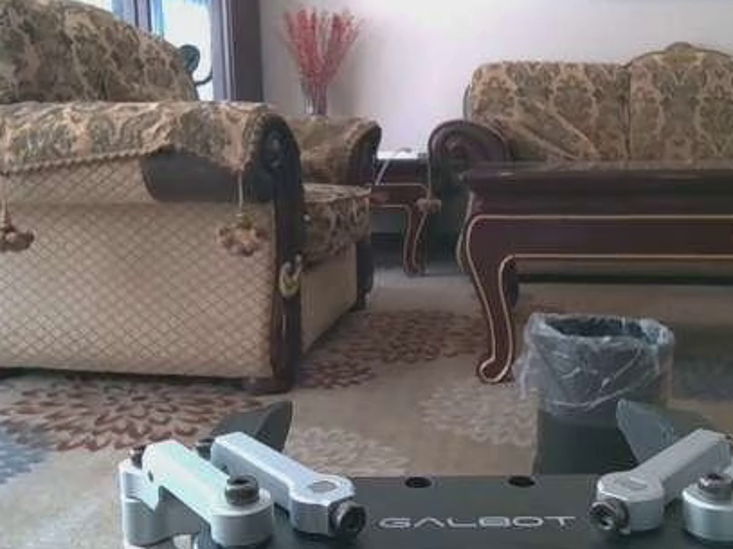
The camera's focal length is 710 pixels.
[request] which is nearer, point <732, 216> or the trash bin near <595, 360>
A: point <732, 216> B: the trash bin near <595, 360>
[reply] B: the trash bin near <595, 360>
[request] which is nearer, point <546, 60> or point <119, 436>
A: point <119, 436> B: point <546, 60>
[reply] A: point <119, 436>
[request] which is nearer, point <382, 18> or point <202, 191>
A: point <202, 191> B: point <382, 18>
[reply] A: point <202, 191>
